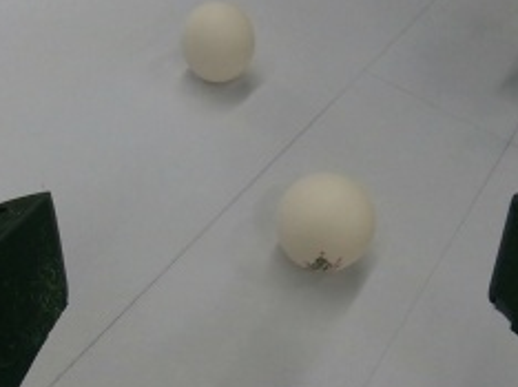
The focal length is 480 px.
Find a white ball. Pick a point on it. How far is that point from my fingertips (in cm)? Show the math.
Where the fingertips would meet: at (268, 235), depth ≈ 10.8 cm
White ball: at (328, 208), depth ≈ 18.0 cm
Forward = object depth - fingertip depth = 18.0 - 10.8 = 7.2 cm
Right of the fingertips ≈ 2.6 cm
Down from the fingertips ≈ -1.3 cm
Distance = √(forward² + right² + down²) = √(7.2² + 2.6² + (-1.3)²) = 7.8 cm
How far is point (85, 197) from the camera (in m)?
0.219
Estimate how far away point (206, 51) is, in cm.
24.4
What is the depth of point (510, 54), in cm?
31.2
